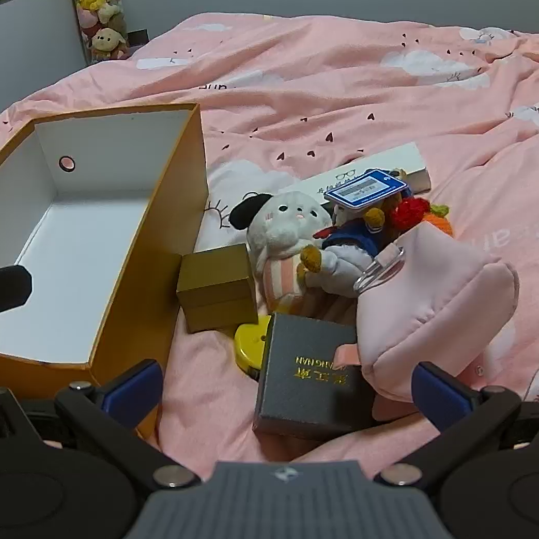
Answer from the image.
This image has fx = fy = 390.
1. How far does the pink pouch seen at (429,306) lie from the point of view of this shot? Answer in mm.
179 mm.
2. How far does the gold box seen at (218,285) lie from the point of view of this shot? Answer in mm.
303 mm.
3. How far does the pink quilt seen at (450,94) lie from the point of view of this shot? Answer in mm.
596 mm.
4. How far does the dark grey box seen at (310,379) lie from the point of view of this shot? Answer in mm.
244 mm.
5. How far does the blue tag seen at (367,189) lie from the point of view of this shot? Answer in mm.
301 mm.
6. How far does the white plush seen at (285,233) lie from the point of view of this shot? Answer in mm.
325 mm.
